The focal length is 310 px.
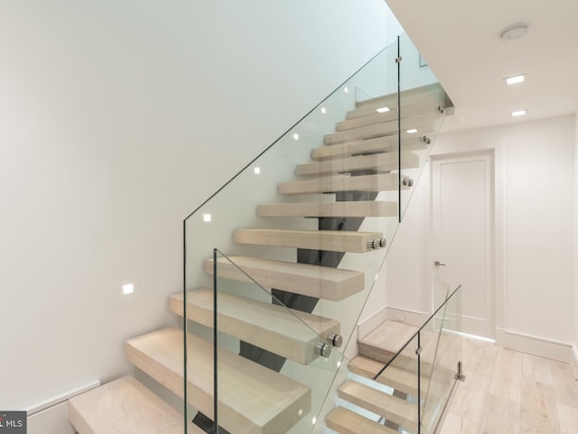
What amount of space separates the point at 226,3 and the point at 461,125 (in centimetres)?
299

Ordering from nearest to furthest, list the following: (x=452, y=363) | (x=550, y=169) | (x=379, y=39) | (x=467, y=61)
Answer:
(x=467, y=61)
(x=452, y=363)
(x=550, y=169)
(x=379, y=39)

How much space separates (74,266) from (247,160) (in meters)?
1.51

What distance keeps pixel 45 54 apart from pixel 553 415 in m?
4.27

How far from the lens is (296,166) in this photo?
109 inches

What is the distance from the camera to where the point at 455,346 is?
119 inches

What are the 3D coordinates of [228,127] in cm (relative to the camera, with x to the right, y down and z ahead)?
(-51, -74, 251)

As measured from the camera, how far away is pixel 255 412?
123 centimetres

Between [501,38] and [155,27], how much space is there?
2205 mm

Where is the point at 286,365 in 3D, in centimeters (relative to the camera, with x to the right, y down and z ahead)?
(-1, 72, 149)

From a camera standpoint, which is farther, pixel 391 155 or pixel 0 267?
pixel 391 155

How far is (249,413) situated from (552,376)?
11.1ft

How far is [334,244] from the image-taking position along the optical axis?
2.03m

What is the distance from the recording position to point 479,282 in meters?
3.97

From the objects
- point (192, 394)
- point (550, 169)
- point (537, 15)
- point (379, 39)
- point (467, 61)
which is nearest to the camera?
point (192, 394)

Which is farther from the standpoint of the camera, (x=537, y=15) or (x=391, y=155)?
(x=391, y=155)

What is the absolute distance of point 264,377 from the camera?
143cm

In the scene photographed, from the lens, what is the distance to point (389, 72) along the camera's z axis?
2.83 metres

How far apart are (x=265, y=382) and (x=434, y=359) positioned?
1.52m

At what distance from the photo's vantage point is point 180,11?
2.18 metres

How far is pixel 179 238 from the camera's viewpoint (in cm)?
214

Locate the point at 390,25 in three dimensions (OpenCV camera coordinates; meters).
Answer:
(1.68, -3.17, 5.12)

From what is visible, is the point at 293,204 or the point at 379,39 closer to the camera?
the point at 293,204
